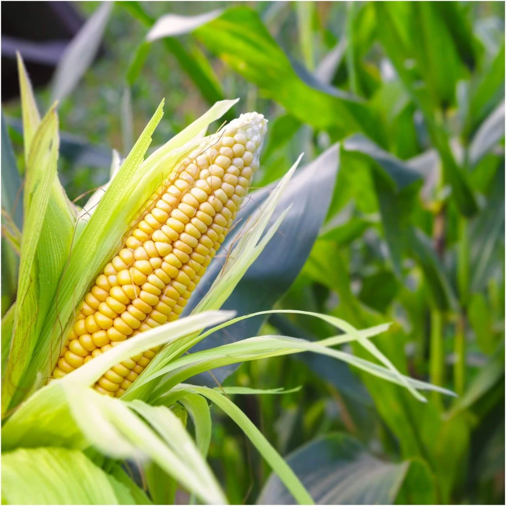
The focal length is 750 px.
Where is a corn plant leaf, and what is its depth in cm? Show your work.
Position in the image: (55, 207)
Edge pixels: (19, 57), (28, 349)
Size in pixels = sqrt((28 - 19)**2 + (349 - 57)**2) = 292 px
Physical size ~ 14.2 cm
Distance from the camera = focal length * physical size / size in pixels = 750 * 14.2 / 292 = 36.5 cm
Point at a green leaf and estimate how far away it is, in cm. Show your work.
Position in the image: (114, 224)
Edge pixels: (17, 394), (226, 101)
Size in pixels = sqrt((226 - 17)**2 + (394 - 101)**2) = 360 px
Physical size ~ 17.9 cm
Distance from the camera = focal length * physical size / size in pixels = 750 * 17.9 / 360 = 37.3 cm
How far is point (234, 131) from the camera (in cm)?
37.9
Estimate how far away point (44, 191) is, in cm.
34.4
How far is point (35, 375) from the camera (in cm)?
36.7
